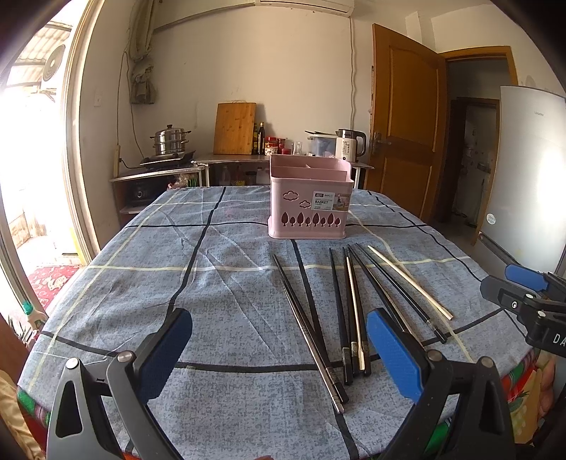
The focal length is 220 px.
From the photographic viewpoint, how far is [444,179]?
2317mm

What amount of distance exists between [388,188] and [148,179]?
184.0cm

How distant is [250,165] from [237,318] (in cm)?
156.8

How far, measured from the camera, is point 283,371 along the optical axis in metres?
0.17

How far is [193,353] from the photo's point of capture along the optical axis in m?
0.18

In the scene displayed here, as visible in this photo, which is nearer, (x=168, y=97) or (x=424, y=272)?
(x=424, y=272)

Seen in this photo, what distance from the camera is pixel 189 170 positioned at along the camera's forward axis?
3.947 feet

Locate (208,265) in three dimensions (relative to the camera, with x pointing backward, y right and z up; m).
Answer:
(-0.302, -0.105, -0.026)

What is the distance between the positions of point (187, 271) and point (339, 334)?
0.711 feet

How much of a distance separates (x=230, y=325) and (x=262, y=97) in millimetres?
1781

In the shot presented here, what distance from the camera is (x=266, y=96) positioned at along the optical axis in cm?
144.0

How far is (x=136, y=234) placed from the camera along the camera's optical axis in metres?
0.38

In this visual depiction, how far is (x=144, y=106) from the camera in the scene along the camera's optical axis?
1291mm

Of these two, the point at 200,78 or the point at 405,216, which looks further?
the point at 200,78

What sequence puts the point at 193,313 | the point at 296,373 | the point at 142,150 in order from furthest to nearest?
the point at 142,150
the point at 193,313
the point at 296,373

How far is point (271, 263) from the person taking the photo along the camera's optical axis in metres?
0.32

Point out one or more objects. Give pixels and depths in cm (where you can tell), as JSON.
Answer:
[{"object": "fridge", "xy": [531, 170]}, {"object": "table", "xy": [142, 283], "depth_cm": 25.8}, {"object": "pink compartmented utensil basket", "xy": [310, 202], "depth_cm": 36.8}]

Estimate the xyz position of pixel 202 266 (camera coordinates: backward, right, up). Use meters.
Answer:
(-0.302, -0.114, -0.027)
